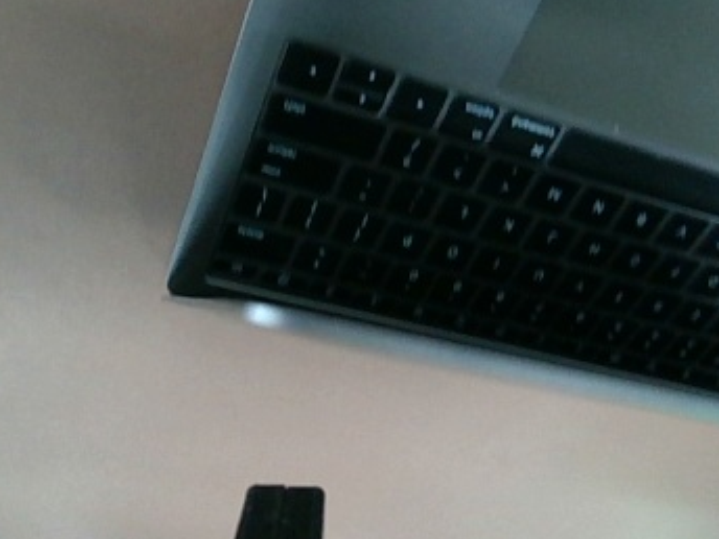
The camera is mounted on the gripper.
Distance of the spot at [197, 145] from the lens (meters)? No need to be exact. Reply in plain English.

Roughly 0.27 m.

How far from the camera would you say the spot at [350, 383] is (meters)? No need to be exact. Reply in plain English.

It's roughly 0.36 m from the lens.

Say the depth of the spot at [565, 186]. In meters, please. No need to be exact. Reply in plain English.

Its depth is about 0.29 m.

Distance of the spot at [55, 310] relative to the spot at [203, 134] (meters)? No need to be exact. Reply in plain English.

roughly 0.10 m

